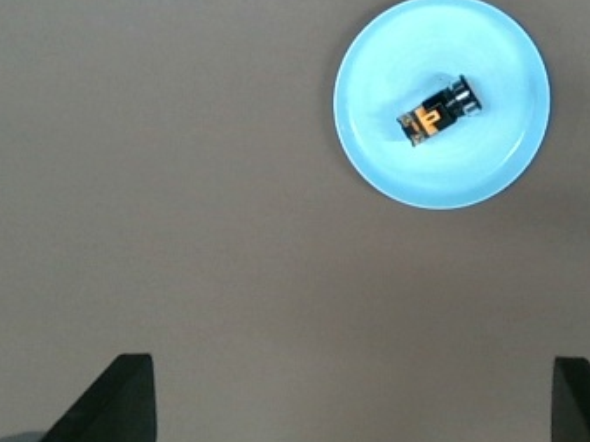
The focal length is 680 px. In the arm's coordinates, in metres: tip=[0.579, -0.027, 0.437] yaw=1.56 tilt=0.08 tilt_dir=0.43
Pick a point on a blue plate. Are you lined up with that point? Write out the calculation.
Blue plate: pixel (428, 42)
Spot straight below the gripper: (367, 129)
Offset right in the image ≈ 0.055 m
Offset up in the image ≈ 0.075 m
Image right, in the arm's axes = (cos(yaw), sin(yaw)) = (cos(1.56), sin(1.56)) = (0.011, 1.000)
Image up, in the arm's axes = (-sin(yaw), cos(yaw)) = (-1.000, 0.011)
Move = offset right × image right + offset up × image up = 0.055 × (0.011, 1.000) + 0.075 × (-1.000, 0.011) = (-0.074, 0.056) m
New position = tip + move = (0.579, -0.027) + (-0.074, 0.056) = (0.505, 0.029) m
Distance to move = √((-0.074)² + 0.056²) = 0.093 m
Lined up (within 0.02 m)? 0.093 ≥ 0.02, so no
